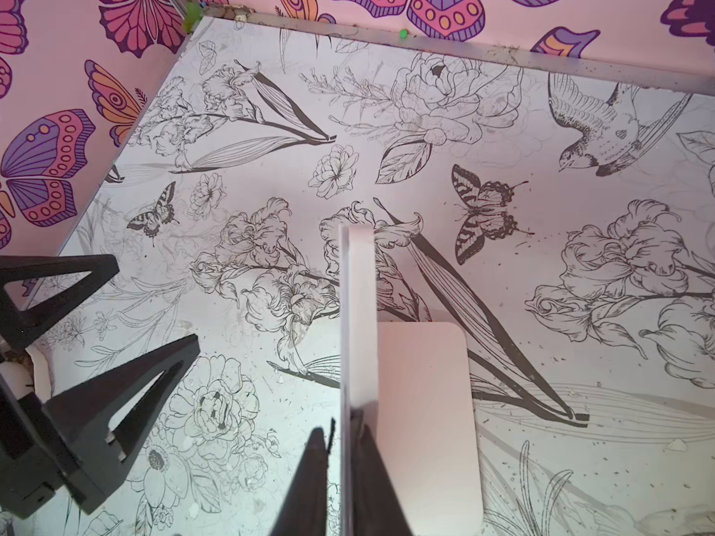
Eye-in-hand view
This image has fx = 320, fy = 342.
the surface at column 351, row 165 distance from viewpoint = 363 millimetres
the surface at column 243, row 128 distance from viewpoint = 421 millimetres
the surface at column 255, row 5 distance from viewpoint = 492 millimetres
